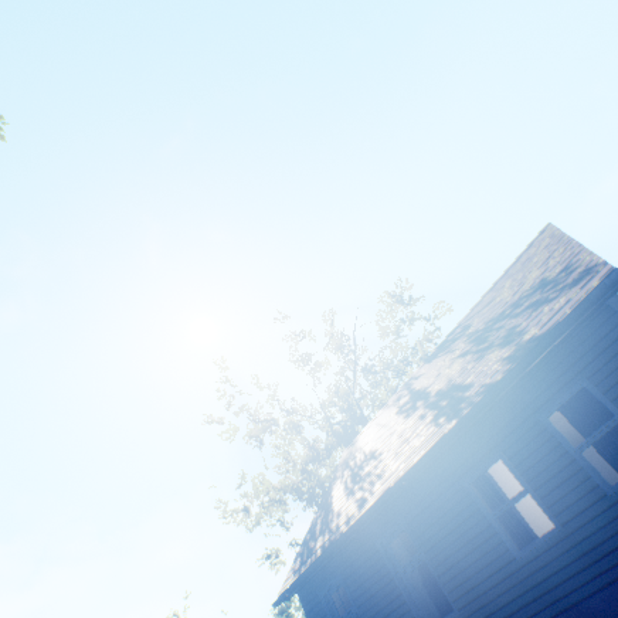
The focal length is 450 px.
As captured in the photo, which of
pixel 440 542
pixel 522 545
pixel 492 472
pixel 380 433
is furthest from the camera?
pixel 380 433

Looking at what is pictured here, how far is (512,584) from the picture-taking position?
752cm

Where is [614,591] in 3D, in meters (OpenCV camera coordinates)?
(4.71, 4.38, 6.41)

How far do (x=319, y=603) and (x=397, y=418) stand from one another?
17.9ft

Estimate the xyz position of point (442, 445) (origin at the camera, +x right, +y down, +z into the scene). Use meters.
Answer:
(2.66, 2.76, 8.66)

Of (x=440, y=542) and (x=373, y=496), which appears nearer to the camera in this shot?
(x=440, y=542)

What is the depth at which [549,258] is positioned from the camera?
10.8m

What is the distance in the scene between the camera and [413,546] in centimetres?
960

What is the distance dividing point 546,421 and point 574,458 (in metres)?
0.73

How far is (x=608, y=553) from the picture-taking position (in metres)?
6.57

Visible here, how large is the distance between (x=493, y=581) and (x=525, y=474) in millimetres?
2110

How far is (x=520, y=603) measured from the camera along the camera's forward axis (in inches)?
289

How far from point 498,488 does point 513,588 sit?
174 centimetres

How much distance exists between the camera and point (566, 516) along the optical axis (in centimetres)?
712

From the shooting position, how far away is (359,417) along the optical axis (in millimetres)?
27219

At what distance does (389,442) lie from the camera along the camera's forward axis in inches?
485

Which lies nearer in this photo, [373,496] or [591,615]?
[591,615]

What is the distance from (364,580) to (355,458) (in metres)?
5.30

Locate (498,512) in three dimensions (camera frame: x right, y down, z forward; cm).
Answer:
(353, 382, 797)

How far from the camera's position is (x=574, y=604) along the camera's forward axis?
22.2 feet

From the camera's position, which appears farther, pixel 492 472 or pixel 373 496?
pixel 492 472

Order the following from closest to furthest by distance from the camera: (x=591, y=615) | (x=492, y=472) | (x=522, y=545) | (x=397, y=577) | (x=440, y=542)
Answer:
(x=591, y=615), (x=522, y=545), (x=440, y=542), (x=397, y=577), (x=492, y=472)

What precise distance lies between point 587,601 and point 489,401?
3469mm
